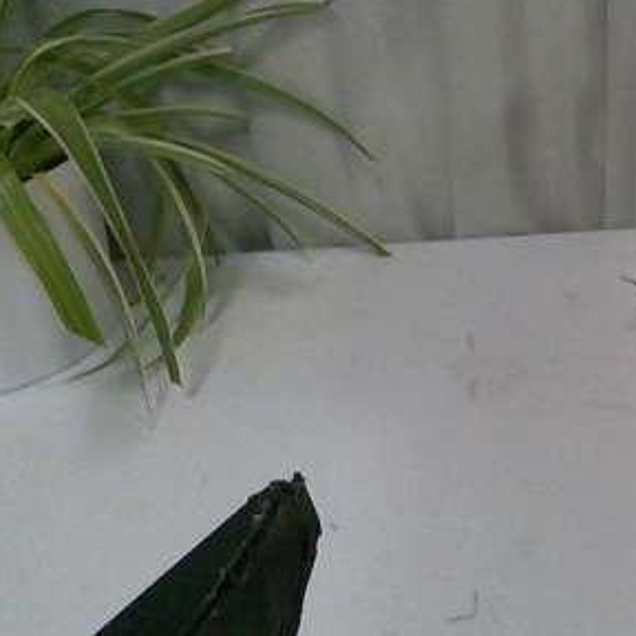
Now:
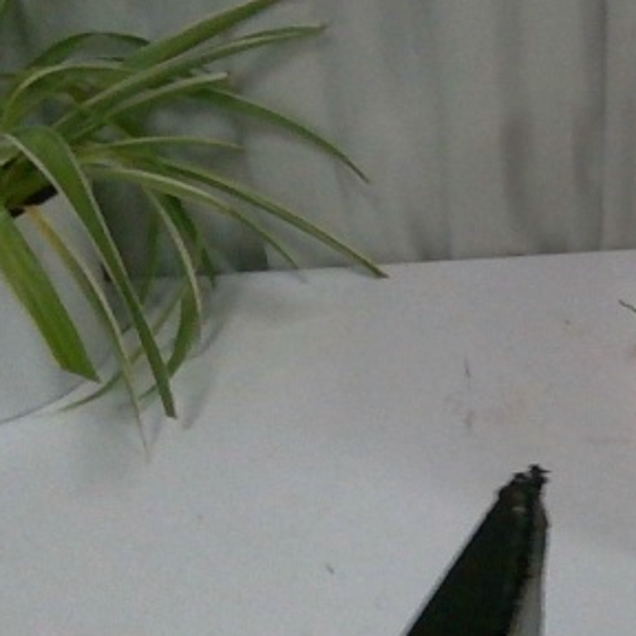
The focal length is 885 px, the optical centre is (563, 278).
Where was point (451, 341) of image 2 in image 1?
[455, 314]
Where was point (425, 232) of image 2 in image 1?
[428, 212]
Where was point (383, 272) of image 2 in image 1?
[387, 251]
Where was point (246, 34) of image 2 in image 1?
[251, 9]
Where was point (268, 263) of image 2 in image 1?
[272, 242]
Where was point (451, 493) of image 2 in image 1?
[455, 456]
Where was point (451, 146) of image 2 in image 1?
[454, 123]
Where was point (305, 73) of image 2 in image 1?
[310, 50]
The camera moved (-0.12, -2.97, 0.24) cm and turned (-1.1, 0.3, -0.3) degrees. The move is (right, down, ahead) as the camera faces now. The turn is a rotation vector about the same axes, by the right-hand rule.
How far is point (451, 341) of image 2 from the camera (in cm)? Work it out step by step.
Match in image 1: (455, 314)
Lens distortion: small
Corrected for the turn = (455, 314) rotated by (1.1, -0.3, 0.3) degrees = (450, 296)
Disparity in y = 296 − 341 = -45 px
Pixels from centre = 296 − 278 = 18 px
Depth = (focal length × move down − pixels from centre × move ahead) ÷ disparity = (885 × (-2.97) − 18 × 0.24) ÷ (-45) = (-2628.45 − 4.32) ÷ (-45) = -2632.77 ÷ (-45) = 58.5 cm
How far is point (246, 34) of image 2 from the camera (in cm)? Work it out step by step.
Match in image 1: (251, 9)
Lens distortion: small
Corrected for the turn = (251, 9) rotated by (1.1, -0.3, 0.3) degrees = (245, -12)
Disparity in y = -12 − 34 = -46 px
Pixels from centre = -12 − 278 = -290 px
Depth = (focal length × move down − pixels from centre × move ahead) ÷ disparity = (885 × (-2.97) − (-290) × 0.24) ÷ (-46) = (-2628.45 − (-69.6)) ÷ (-46) = -2558.85 ÷ (-46) = 55.6 cm
